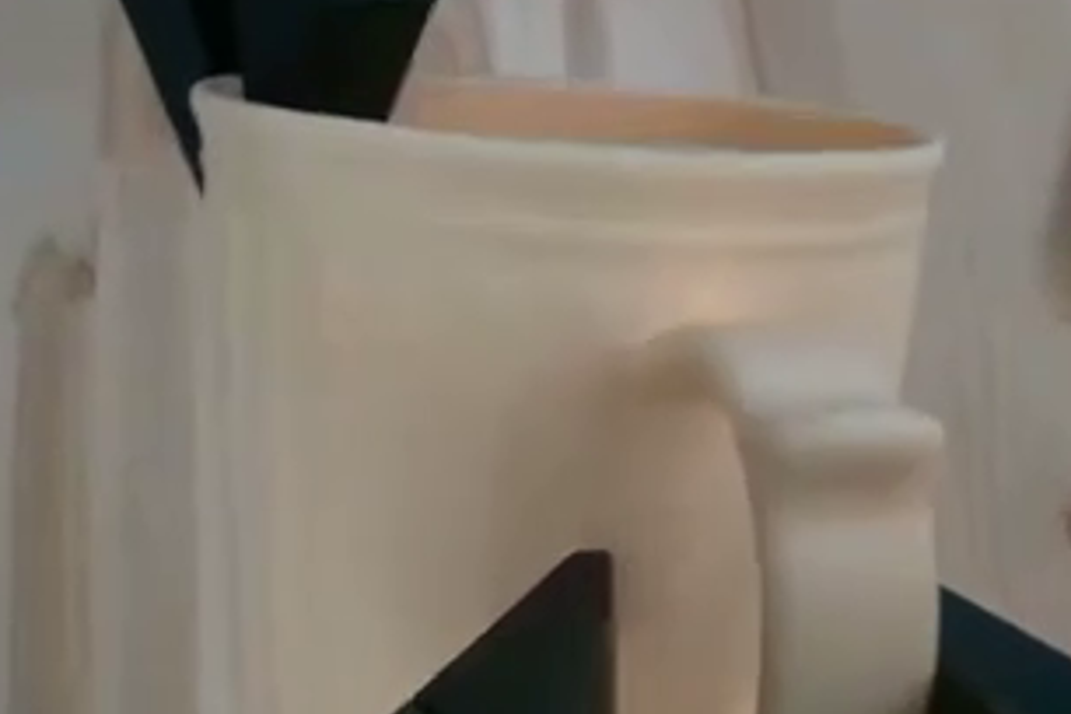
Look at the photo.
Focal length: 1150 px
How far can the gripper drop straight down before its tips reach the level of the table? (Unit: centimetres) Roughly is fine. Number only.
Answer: 27
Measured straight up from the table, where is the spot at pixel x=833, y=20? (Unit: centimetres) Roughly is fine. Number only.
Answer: 0
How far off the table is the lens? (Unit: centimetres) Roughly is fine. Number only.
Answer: 38
